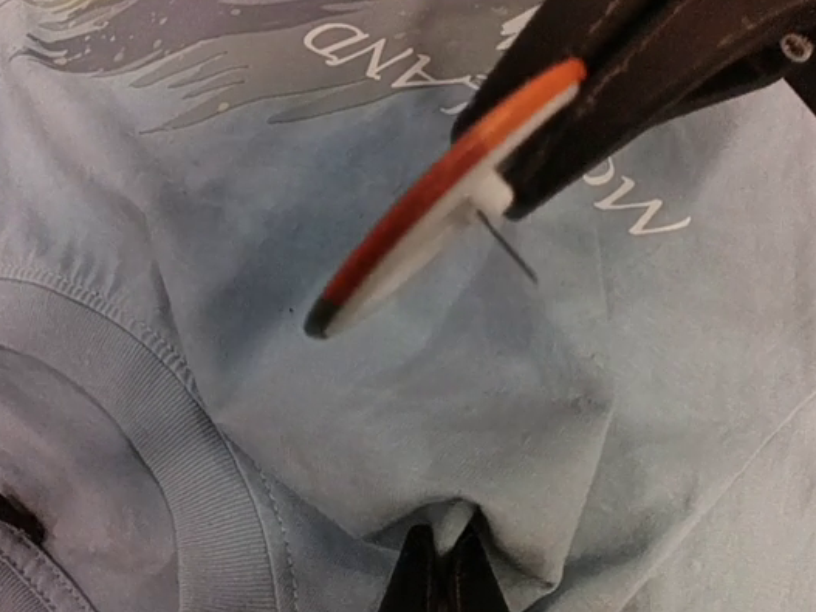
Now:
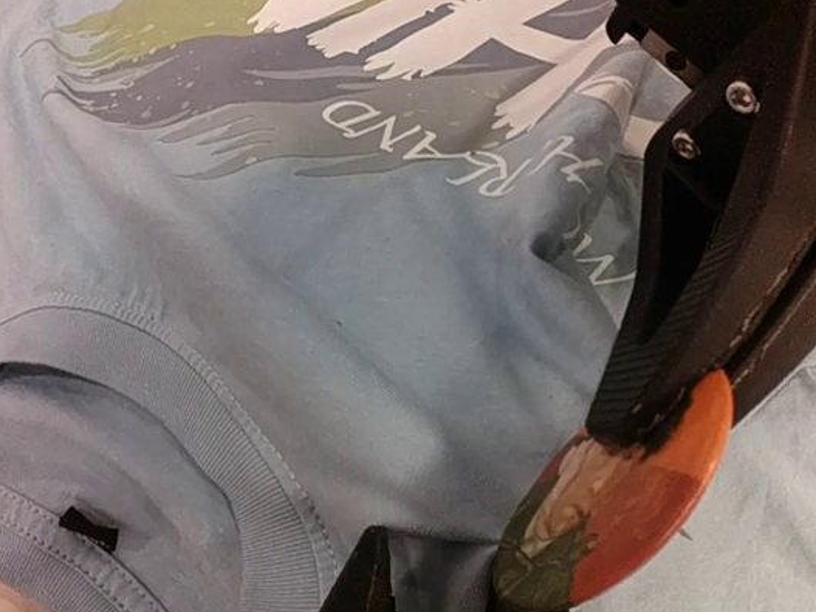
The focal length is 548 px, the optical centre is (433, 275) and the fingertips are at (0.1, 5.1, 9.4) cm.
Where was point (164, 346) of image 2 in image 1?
[111, 322]
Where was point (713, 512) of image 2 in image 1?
[777, 503]
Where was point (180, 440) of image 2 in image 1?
[118, 423]
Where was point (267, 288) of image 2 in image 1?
[231, 251]
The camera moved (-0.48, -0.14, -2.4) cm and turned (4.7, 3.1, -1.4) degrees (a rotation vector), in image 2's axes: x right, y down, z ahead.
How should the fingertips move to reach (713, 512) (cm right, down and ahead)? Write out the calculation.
Same point in image 1: (777, 503)
Lens distortion: large, but it has little effect on this depth
Corrected for the turn = (777, 503) rotated by (-4.7, -3.1, 1.4) degrees = (743, 557)
Shift in y = 557 - 512 = 45 px
Pixels from centre = 557 - 275 = 282 px
Depth = (focal length * move down - pixels from centre * move ahead) / shift = (548 * (-0.14) - 282 * (-2.4)) / 45 = (-76.72 - (-676.8)) / 45 = 600.08 / 45 = 13.3 cm
Right of the camera ~ 8.0 cm
Down from the camera ~ 6.8 cm
From the fingertips = (right, down, depth) - fingertips = (8.0, 6.8, 13.3) - (0.1, 5.1, 9.4) = (7.9, 1.7, 3.9) cm
Between the fingers? no
